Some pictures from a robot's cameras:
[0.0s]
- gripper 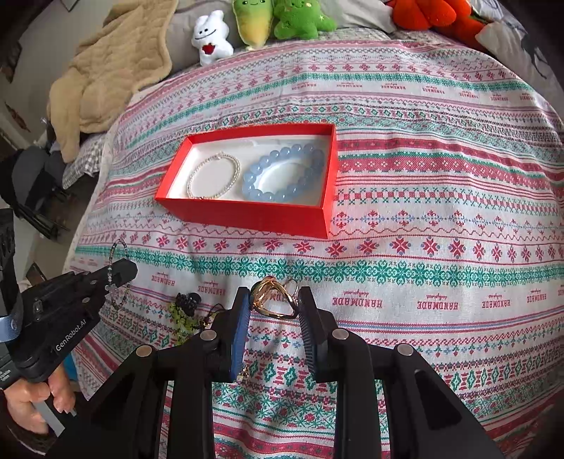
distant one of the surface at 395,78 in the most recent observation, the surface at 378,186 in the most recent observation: the surface at 395,78 in the most recent observation
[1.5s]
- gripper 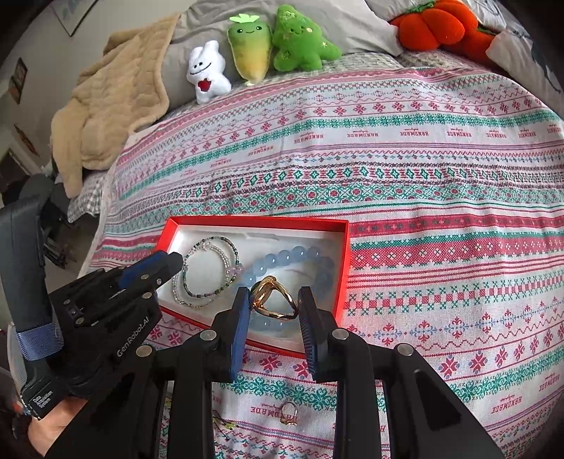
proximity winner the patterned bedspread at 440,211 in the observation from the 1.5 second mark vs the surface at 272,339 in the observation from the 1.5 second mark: the surface at 272,339 in the observation from the 1.5 second mark
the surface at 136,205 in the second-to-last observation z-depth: 0.285 m
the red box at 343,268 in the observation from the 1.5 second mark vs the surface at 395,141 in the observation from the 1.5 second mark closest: the red box at 343,268 in the observation from the 1.5 second mark
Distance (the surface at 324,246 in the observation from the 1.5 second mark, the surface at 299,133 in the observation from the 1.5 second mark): 0.186 m
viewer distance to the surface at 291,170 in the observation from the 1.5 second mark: 0.236 m
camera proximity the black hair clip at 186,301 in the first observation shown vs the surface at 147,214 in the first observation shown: the black hair clip at 186,301 in the first observation shown
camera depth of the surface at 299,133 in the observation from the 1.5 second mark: 0.267 m
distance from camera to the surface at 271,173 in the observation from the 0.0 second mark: 0.197 m
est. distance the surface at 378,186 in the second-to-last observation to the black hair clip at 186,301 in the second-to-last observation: 0.227 m
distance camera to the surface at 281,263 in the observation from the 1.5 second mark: 0.162 m
